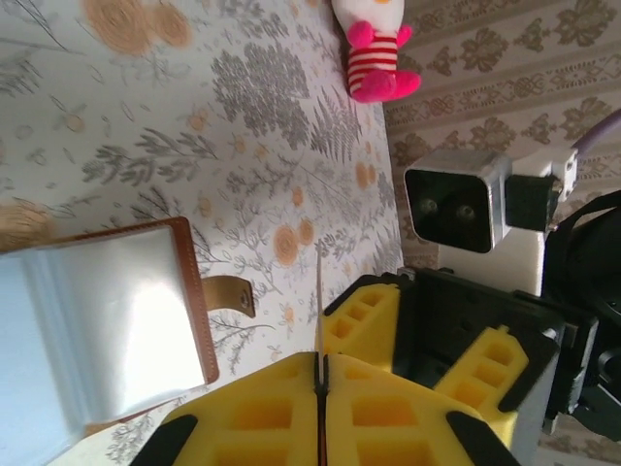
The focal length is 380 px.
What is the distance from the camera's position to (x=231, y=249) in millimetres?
302

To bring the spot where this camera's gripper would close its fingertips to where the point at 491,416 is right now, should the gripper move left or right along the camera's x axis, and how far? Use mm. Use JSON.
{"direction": "right", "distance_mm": 56}

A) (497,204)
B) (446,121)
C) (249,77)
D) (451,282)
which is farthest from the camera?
(446,121)

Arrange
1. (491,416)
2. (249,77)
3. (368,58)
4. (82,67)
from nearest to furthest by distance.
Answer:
(491,416)
(82,67)
(249,77)
(368,58)

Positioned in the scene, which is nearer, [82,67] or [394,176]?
[82,67]

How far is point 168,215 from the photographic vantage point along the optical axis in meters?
0.25

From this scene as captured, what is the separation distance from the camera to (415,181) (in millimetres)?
171

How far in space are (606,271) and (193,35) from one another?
1.007 feet

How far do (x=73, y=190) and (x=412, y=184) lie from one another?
6.94 inches

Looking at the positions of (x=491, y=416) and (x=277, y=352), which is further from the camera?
(x=277, y=352)

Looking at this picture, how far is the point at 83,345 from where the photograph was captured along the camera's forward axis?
0.621ft

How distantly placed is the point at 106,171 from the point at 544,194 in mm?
224

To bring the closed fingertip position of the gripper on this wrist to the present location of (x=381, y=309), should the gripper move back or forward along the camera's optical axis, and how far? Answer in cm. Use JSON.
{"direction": "forward", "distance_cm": 8.0}

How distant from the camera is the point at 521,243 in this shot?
0.565ft

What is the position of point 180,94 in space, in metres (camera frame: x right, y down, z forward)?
(-0.094, -0.099, 0.267)

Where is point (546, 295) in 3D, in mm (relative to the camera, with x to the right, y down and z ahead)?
(131, 35, 211)

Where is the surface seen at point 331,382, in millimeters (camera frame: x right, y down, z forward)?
(3, 29, 74)

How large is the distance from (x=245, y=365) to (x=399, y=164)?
0.51m

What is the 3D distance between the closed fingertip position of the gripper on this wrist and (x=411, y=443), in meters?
0.04

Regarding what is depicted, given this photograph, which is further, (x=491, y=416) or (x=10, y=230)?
(x=10, y=230)

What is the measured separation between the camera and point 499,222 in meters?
0.16

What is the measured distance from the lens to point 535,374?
132 millimetres

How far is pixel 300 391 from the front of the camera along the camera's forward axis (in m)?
0.07

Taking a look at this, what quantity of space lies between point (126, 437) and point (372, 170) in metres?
0.46

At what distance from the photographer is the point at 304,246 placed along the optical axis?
15.60 inches

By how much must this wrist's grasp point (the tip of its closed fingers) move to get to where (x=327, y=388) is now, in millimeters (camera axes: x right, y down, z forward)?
(1, -5, -23)

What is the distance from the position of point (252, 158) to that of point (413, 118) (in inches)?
17.31
